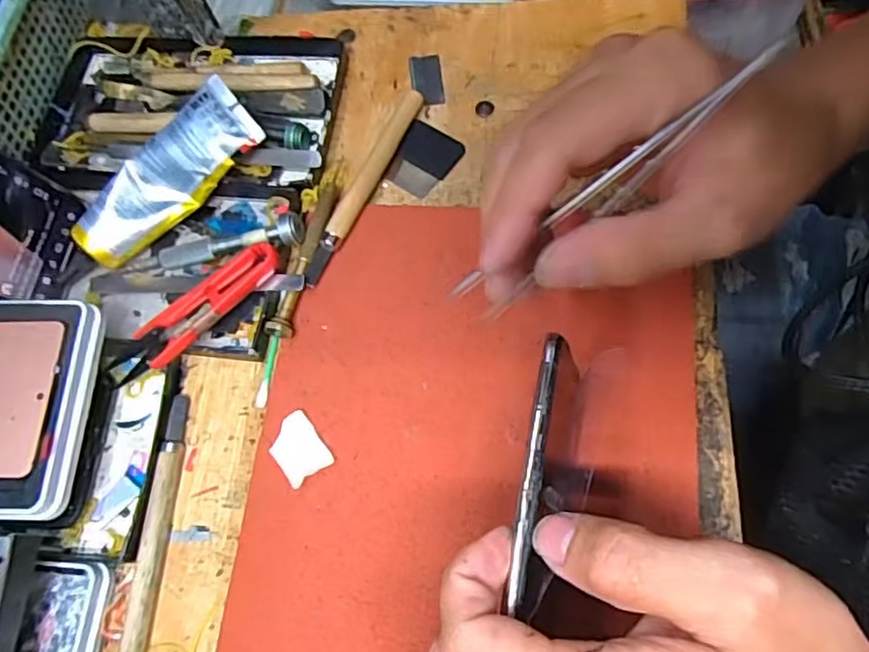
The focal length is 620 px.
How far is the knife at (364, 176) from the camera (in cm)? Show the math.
Edges: (419, 92), (306, 281)
True size parallel to the image plane ≈ 12.1 cm
Apparent size = √((419 - 306)² + (281 - 92)²) = 220 px
Distance from the camera = focal length · true size / apparent size = 620 · 12.1 / 220 = 34.1 cm
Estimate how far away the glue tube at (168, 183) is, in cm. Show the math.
Edges: (241, 104), (90, 257)
True size parallel to the image plane ≈ 11.4 cm
Apparent size = √((241 - 90)² + (257 - 104)²) = 215 px
Distance from the camera = focal length · true size / apparent size = 620 · 11.4 / 215 = 32.9 cm
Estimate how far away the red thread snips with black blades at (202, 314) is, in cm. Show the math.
Edges: (112, 379), (276, 248)
True size parallel to the image plane ≈ 10.6 cm
Apparent size = √((276 - 112)² + (379 - 248)²) = 210 px
Distance from the camera = focal length · true size / apparent size = 620 · 10.6 / 210 = 31.3 cm
